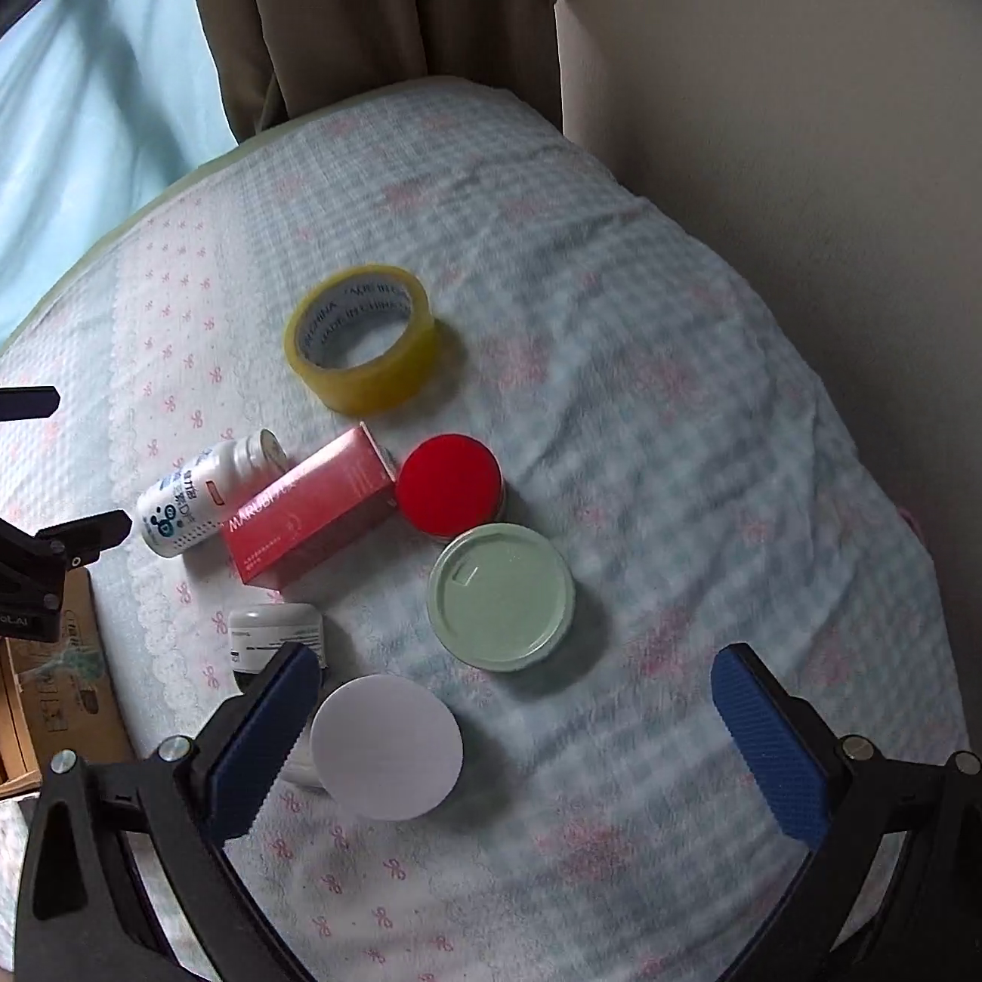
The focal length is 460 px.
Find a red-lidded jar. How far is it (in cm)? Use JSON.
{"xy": [449, 484], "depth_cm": 22.2}
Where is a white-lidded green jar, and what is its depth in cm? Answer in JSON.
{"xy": [386, 745], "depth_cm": 17.5}
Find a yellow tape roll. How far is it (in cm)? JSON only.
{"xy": [362, 337], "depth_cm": 28.7}
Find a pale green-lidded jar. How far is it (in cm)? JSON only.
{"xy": [501, 597], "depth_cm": 21.2}
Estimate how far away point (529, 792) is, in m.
0.21
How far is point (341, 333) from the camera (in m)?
0.29
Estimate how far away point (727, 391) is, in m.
0.26
